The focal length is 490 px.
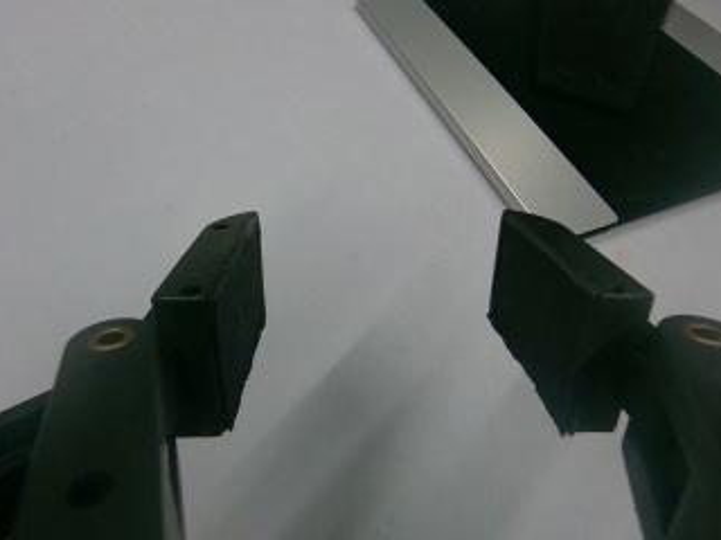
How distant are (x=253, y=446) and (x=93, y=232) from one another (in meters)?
0.087

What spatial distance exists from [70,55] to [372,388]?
0.627ft

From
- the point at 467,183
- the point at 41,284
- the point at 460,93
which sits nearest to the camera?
the point at 41,284

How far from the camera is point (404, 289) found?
151 mm

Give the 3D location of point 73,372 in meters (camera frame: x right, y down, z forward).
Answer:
(-0.039, 0.014, 0.065)

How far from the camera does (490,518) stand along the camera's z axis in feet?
0.381

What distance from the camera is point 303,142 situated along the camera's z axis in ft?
0.605

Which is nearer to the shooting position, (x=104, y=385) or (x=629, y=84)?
(x=104, y=385)

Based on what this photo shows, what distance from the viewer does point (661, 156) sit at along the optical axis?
19.5 centimetres

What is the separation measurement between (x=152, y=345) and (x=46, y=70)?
185 mm

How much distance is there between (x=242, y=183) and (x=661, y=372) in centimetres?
13.9

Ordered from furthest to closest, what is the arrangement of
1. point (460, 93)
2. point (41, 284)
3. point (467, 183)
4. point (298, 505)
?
point (460, 93) > point (467, 183) > point (41, 284) > point (298, 505)

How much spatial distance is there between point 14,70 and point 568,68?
23.5cm

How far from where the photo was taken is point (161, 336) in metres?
0.075

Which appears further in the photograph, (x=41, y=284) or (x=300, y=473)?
(x=41, y=284)

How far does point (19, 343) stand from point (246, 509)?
7.8 cm

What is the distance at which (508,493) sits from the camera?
0.393ft

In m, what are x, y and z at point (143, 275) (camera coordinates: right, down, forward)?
(-0.066, 0.002, 0.146)

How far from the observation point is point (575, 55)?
22.0 centimetres

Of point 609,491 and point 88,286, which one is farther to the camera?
point 88,286

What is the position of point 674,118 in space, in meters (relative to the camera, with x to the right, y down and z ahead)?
(0.134, -0.065, 0.210)

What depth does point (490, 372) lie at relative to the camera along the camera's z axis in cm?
13.8

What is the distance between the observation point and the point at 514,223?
0.099m
